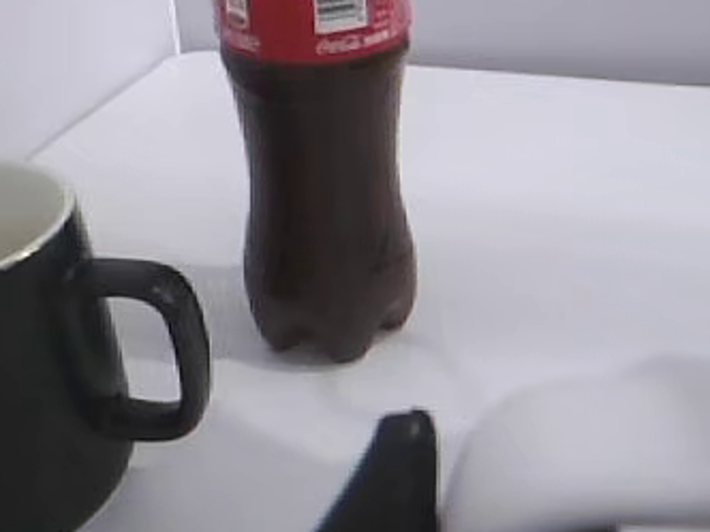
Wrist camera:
- How far back from the lens is the spot at (214, 263)?
- The spot at (214, 263) lies at roughly 43.3 centimeters from the camera.
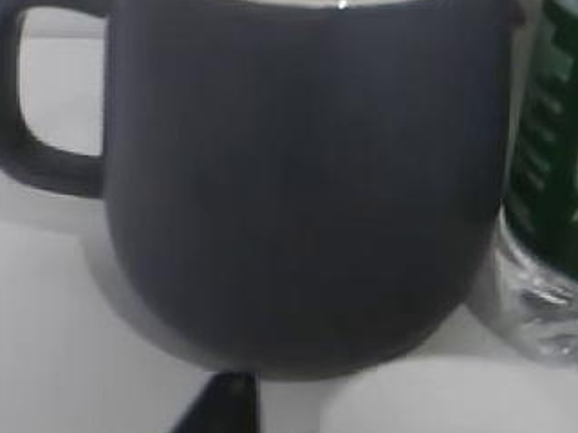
- How far back from the lens is the dark grey mug seen at (304, 139)?
- The dark grey mug seen at (304, 139) lies at roughly 15.4 centimeters from the camera.
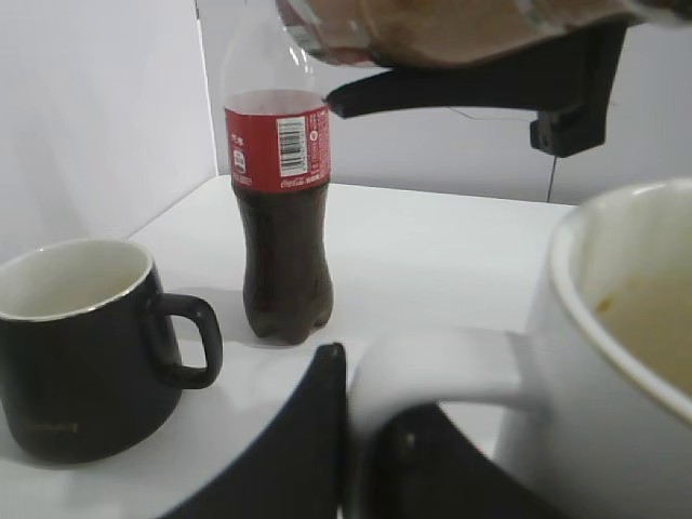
- How far back from the lens is the cola bottle seen at (279, 216)?
- The cola bottle seen at (279, 216) lies at roughly 31.4 centimeters from the camera.
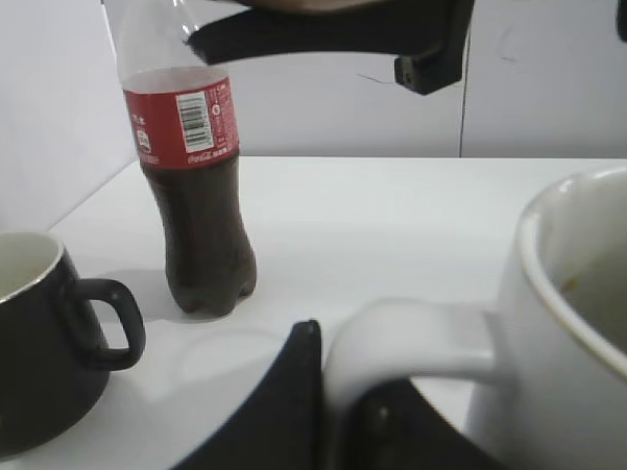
- How far back from the lens is the red-labelled cola bottle seen at (197, 198)?
- The red-labelled cola bottle seen at (197, 198) lies at roughly 31.2 centimeters from the camera.
